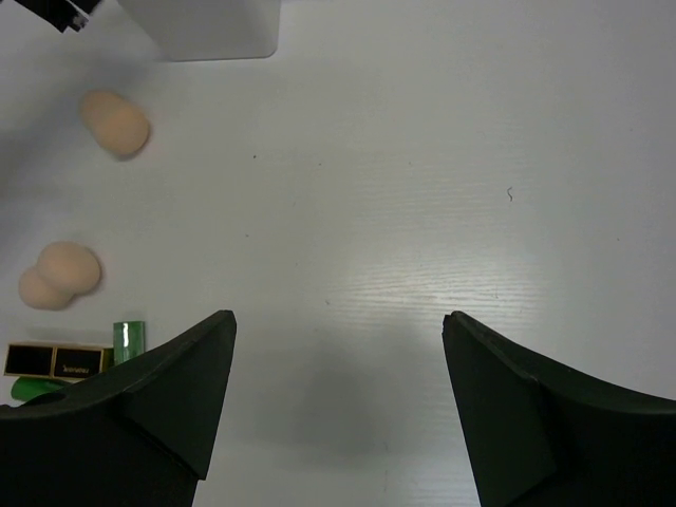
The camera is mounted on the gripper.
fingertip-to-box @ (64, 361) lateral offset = 190 mm to the left
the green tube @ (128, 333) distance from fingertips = 206 mm
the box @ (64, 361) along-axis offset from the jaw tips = 52 mm
